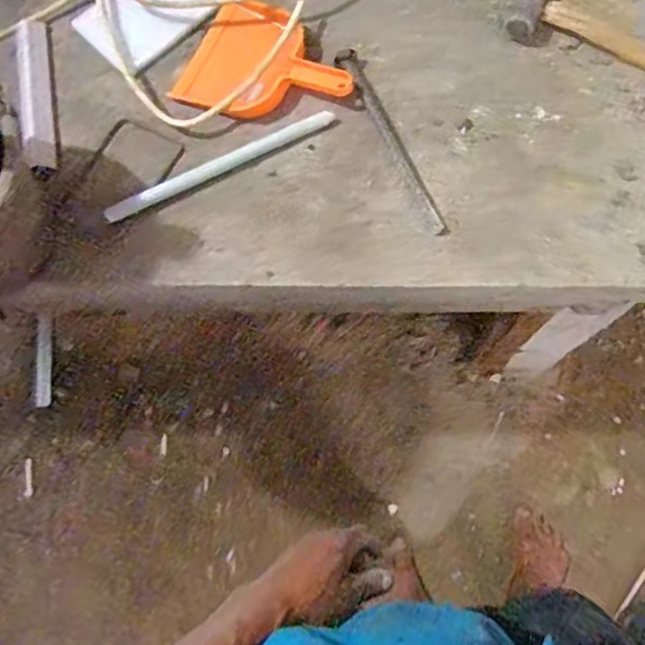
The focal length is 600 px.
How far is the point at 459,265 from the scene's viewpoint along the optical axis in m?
0.642

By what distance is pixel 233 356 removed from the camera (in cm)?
137.5

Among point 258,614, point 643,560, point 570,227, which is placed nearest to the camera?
point 258,614

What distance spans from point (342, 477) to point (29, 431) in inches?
25.78

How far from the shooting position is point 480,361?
127.2 centimetres

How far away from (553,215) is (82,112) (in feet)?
1.962

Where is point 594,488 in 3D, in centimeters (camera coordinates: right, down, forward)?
(55.7, 33.8, 122.2)

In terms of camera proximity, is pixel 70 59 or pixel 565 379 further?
pixel 565 379

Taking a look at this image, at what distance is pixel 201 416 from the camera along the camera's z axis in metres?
1.364

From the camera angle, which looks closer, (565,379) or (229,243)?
(229,243)

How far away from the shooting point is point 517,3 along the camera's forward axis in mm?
699

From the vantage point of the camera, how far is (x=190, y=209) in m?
0.704

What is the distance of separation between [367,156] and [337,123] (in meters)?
0.056

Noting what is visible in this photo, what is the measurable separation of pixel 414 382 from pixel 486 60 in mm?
771

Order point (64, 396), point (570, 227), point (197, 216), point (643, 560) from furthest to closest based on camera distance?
point (64, 396) > point (643, 560) > point (197, 216) > point (570, 227)

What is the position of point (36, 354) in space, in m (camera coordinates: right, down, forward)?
(-0.589, 0.056, 1.369)

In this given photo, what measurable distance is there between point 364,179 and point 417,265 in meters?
0.121

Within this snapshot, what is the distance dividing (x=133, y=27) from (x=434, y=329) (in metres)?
0.831

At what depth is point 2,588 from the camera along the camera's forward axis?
1332mm

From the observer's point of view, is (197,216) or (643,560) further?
(643,560)

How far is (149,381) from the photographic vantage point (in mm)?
1389

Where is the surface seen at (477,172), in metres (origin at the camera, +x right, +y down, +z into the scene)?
(0.180, -0.174, 0.664)

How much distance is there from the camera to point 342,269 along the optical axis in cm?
66.5
